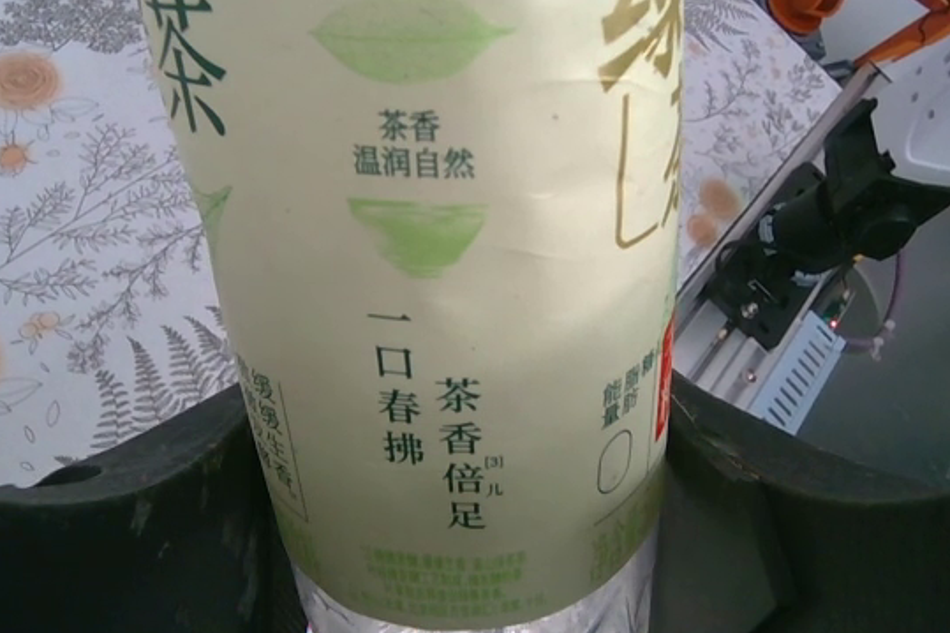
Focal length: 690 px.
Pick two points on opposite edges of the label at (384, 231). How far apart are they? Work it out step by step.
Actual size ≈ 5.0 cm
Edge pixels: (207, 231), (675, 231)
Apparent size = 675 - 207 = 468 px
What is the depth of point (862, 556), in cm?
5.5
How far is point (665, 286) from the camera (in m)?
0.079
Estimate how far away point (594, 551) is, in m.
0.087
